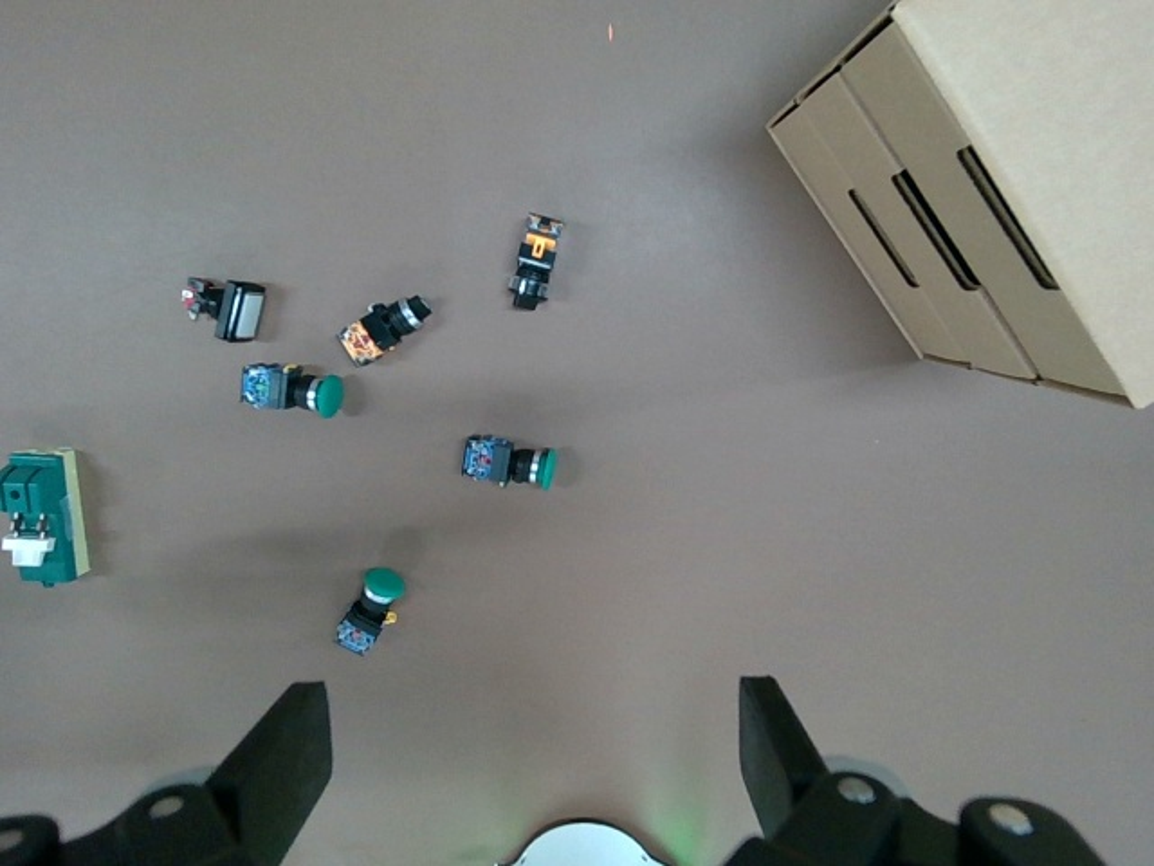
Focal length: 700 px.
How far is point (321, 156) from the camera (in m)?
0.580
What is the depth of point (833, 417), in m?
0.623
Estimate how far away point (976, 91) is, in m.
0.331
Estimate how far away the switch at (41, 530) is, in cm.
63.7
